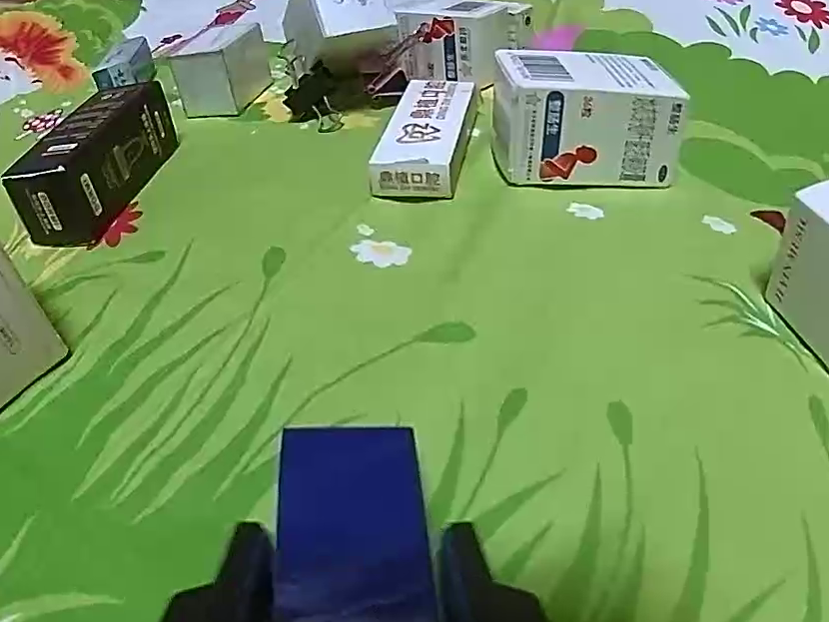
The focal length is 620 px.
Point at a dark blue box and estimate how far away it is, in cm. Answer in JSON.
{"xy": [357, 535], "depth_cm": 10.7}
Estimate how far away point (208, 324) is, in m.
0.189
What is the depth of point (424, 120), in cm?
22.5
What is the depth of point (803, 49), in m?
0.253
